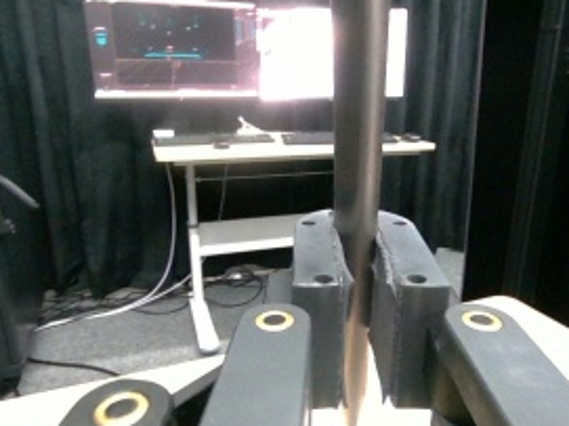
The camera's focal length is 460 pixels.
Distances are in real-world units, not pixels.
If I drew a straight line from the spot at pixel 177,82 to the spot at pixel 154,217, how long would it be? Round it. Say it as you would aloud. sixty-one centimetres
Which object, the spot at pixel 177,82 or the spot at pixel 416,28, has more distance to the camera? the spot at pixel 416,28
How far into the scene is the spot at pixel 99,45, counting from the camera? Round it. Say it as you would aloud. one hundred sixty-three centimetres
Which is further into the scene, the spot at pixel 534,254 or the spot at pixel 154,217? the spot at pixel 154,217
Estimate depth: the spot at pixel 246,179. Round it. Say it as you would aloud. two hundred eight centimetres
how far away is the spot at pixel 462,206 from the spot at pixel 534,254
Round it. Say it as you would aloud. one hundred sixteen centimetres
